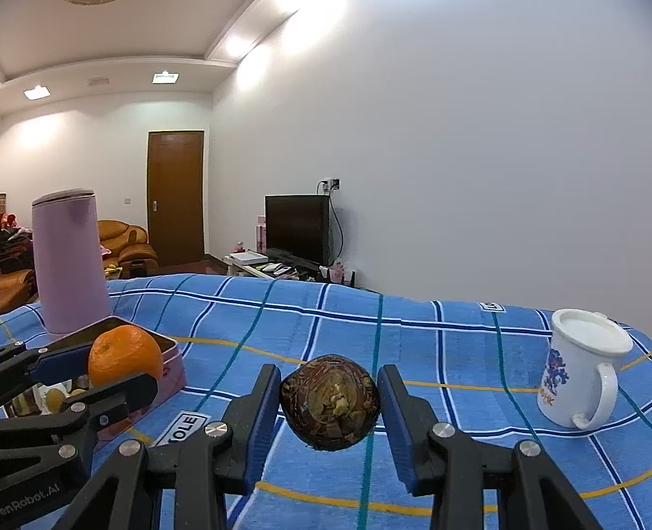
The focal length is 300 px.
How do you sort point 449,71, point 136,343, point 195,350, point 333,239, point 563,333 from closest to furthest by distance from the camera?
1. point 136,343
2. point 563,333
3. point 195,350
4. point 449,71
5. point 333,239

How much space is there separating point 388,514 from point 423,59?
1.736 metres

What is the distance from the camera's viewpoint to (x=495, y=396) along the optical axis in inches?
10.00

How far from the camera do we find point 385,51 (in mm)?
1417

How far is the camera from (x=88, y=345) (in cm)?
13.3

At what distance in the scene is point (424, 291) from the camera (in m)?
1.445

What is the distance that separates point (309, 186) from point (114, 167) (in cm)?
321.1

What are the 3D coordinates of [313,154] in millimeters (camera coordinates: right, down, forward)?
(-89, -799, 2052)

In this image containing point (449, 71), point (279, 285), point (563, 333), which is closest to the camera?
point (563, 333)

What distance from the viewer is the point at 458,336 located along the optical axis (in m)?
0.322

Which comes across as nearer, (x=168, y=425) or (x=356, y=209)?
(x=168, y=425)

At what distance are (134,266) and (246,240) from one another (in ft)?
4.451

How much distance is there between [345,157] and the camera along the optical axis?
180.1 centimetres

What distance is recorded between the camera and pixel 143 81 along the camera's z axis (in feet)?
9.891

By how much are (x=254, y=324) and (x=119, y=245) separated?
142.13 inches

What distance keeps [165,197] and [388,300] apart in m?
4.344

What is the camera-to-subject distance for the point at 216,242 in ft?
12.943

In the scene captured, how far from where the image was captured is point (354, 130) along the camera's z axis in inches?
67.28

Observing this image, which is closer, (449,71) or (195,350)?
(195,350)

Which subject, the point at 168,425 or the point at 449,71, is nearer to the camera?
the point at 168,425

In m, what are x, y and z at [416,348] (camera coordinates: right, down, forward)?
(0.105, 0.095, 0.323)

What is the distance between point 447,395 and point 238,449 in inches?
10.19

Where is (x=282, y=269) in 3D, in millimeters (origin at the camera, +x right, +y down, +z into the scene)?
(-302, 27, 2066)
